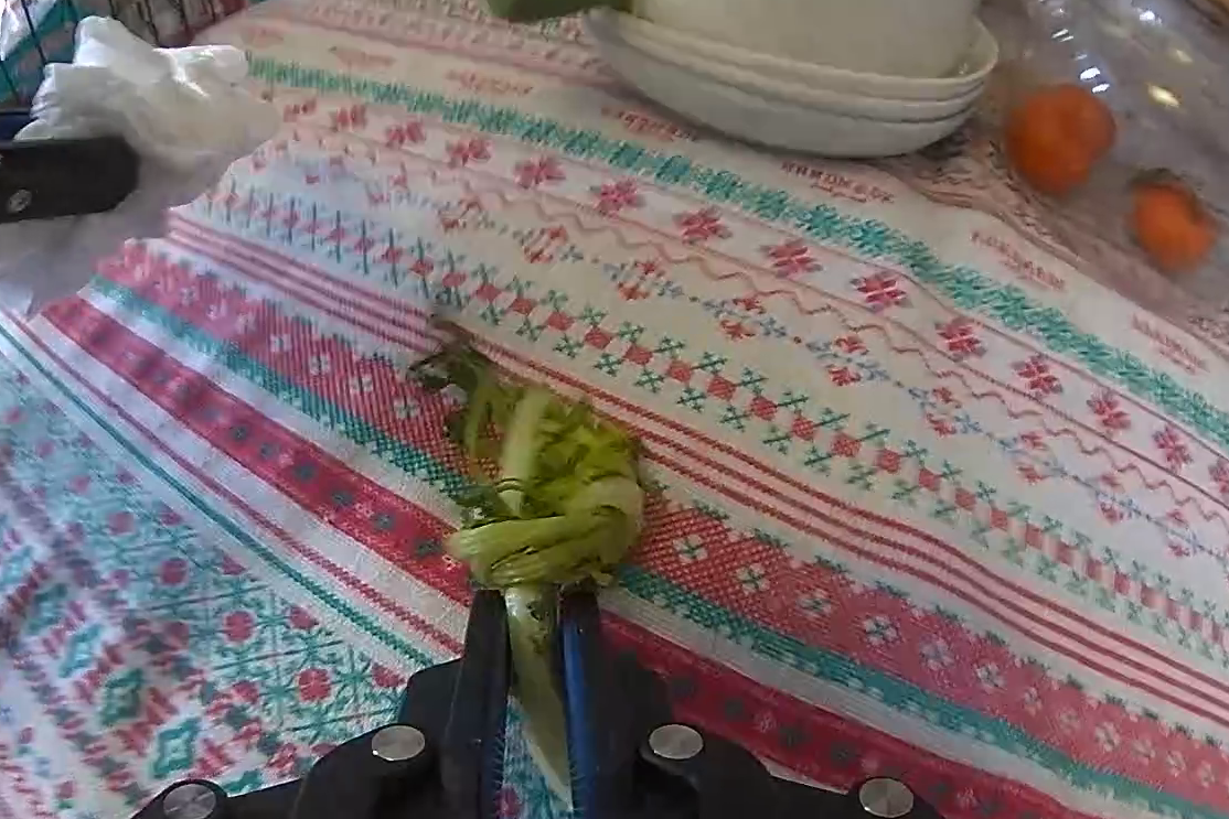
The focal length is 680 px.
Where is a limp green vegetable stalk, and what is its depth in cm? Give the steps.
Location: (552, 502)
Endpoints: (470, 569), (637, 536)
Size in the image = sqrt((637 - 470)^2 + (569 - 536)^2) = 170 px
Real size: about 3.2 cm
Depth = focal length * real size / size in the image = 680 * 3.2 / 170 = 12.8 cm
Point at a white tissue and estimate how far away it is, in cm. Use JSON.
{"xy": [184, 108], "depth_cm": 12.1}
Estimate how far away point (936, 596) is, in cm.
12.4
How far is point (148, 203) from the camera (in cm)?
12.8
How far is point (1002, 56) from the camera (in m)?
0.187
